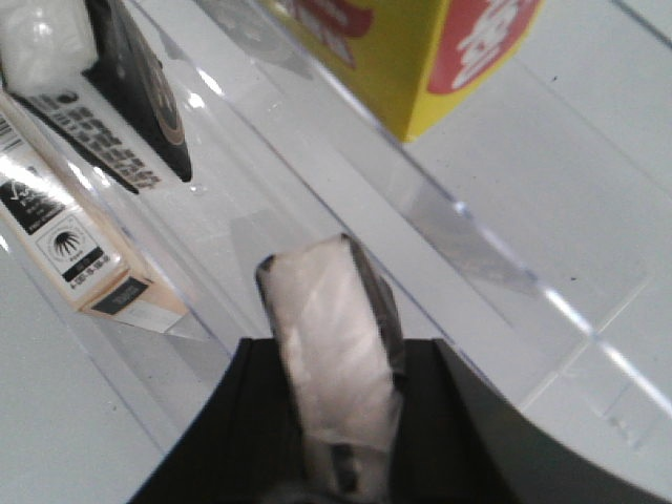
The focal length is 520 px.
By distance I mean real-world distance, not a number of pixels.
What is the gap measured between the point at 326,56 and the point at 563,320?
0.199 meters

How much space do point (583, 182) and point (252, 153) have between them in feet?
0.586

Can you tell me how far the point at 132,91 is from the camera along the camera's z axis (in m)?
0.142

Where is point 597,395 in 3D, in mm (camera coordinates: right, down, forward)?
(127, 75, 251)

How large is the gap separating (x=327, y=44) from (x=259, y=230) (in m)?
0.161

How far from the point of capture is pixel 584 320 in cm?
26.0

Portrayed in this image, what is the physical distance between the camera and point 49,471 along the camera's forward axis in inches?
9.40

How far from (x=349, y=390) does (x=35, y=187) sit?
144 mm

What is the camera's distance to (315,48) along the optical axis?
0.404 feet

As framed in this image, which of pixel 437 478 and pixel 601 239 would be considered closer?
pixel 437 478

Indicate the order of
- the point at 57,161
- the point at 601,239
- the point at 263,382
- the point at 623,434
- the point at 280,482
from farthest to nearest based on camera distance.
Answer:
the point at 601,239, the point at 623,434, the point at 57,161, the point at 263,382, the point at 280,482

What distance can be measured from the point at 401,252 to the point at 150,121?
0.151 metres

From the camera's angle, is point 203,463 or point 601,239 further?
point 601,239

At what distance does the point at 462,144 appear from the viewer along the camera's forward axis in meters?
0.285

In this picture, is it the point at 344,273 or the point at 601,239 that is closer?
the point at 344,273

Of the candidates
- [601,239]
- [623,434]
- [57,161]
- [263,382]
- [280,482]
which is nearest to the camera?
[280,482]

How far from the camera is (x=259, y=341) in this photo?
0.116m

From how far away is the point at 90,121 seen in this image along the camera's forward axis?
0.141m

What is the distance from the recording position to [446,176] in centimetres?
27.9

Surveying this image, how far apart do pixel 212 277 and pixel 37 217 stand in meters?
0.096

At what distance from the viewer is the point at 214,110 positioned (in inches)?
11.26

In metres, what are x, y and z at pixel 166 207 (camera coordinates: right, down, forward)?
(-0.086, -0.017, 0.270)

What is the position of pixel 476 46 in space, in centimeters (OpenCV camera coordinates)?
(2.8, -3.7, 10.1)
